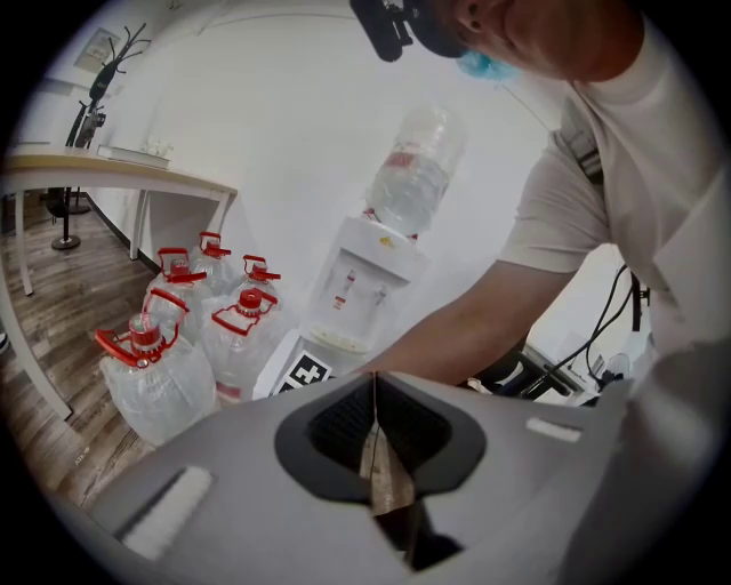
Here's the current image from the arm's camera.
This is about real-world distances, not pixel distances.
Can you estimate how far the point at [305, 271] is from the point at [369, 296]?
39.2 cm

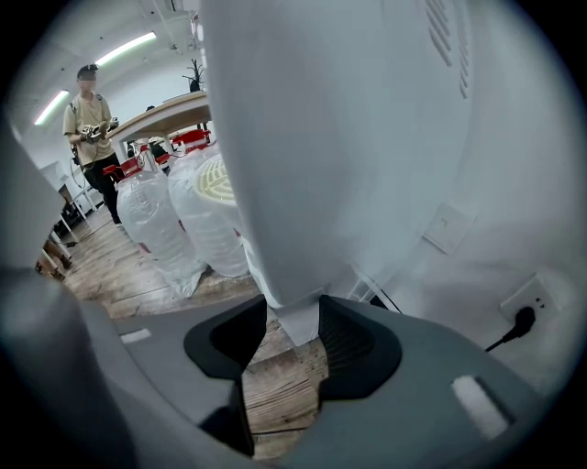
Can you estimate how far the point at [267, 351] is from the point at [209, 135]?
65.8 cm

